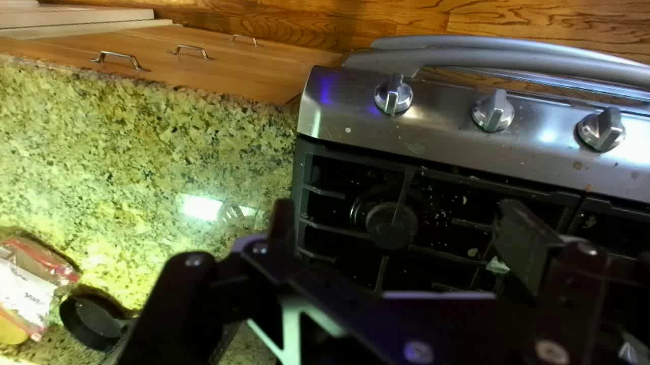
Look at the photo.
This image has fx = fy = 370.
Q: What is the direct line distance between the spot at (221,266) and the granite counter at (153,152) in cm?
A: About 57.9 cm, straight-line.
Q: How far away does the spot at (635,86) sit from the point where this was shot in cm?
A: Roughly 49.2 cm from the viewpoint.
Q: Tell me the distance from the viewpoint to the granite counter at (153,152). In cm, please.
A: 62.6 cm from the camera.
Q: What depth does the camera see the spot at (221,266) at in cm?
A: Around 11.4 cm.
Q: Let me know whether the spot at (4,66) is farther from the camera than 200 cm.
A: No
